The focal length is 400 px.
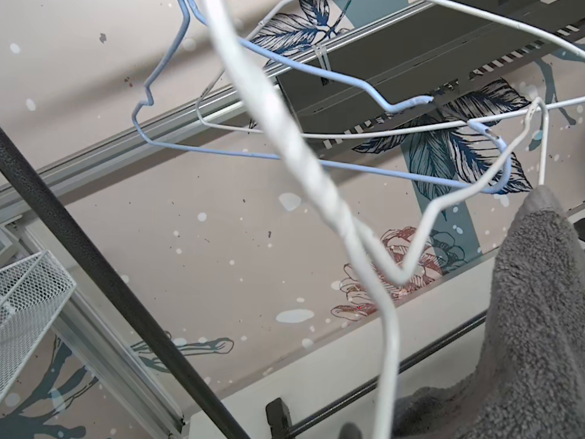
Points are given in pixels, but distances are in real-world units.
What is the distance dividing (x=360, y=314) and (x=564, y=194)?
0.46m

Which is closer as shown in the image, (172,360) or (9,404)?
(172,360)

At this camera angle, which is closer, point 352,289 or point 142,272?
point 142,272

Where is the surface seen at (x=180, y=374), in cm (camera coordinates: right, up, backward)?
(-9.7, -13.1, -38.8)

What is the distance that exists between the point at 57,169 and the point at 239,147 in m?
0.23

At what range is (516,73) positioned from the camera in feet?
2.01

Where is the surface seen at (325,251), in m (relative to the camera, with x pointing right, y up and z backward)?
(0.063, -0.051, -0.695)

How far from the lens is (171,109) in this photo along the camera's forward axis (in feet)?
1.84

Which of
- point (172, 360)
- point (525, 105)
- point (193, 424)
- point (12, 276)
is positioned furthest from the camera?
point (193, 424)

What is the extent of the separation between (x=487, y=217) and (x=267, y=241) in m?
0.41

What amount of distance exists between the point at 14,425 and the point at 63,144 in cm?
31.9

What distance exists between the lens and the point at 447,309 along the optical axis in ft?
2.08

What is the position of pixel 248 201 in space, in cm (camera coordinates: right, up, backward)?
(-6.2, 2.7, -64.8)

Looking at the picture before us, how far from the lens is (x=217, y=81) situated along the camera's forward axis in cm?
57.8

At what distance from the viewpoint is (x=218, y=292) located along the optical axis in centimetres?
70.0

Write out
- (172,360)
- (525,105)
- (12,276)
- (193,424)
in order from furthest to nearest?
(193,424) → (525,105) → (12,276) → (172,360)

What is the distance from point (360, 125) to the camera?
476 mm

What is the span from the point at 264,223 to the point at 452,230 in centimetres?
34.2

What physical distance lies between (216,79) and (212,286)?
1.014ft

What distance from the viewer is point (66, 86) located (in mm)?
561

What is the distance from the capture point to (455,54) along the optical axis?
423 mm

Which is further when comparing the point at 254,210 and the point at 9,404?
the point at 254,210

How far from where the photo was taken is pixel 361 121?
44.9 cm
